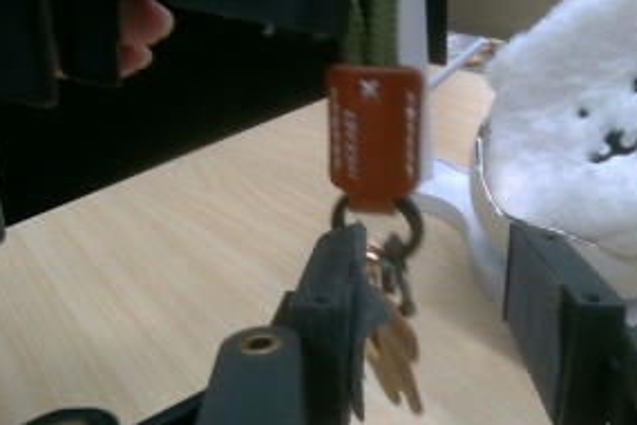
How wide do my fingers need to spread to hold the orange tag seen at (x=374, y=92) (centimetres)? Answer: around 2 centimetres
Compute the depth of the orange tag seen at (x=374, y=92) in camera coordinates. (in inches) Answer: around 4 inches
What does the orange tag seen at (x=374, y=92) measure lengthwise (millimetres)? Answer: around 32 millimetres
